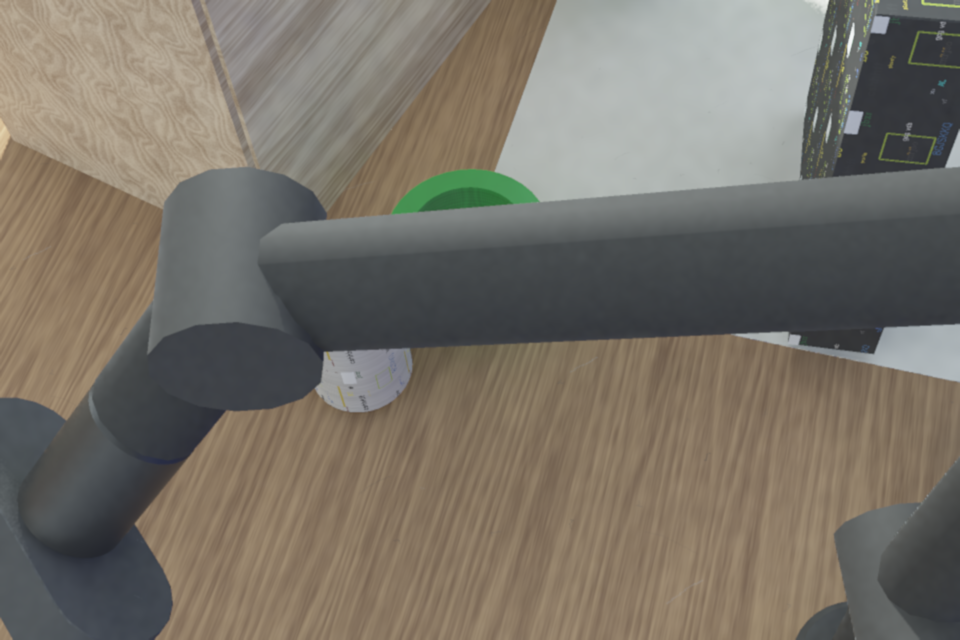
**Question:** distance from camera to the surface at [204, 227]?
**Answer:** 0.435 m.

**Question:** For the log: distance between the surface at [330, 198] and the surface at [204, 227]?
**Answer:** They're about 0.468 m apart.

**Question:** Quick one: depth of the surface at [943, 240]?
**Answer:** 0.351 m or so.

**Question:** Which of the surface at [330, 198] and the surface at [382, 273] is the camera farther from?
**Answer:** The surface at [330, 198] is the farther one.

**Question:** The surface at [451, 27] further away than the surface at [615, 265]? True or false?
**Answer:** true

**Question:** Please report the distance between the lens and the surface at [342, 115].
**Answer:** 0.867 m or so.

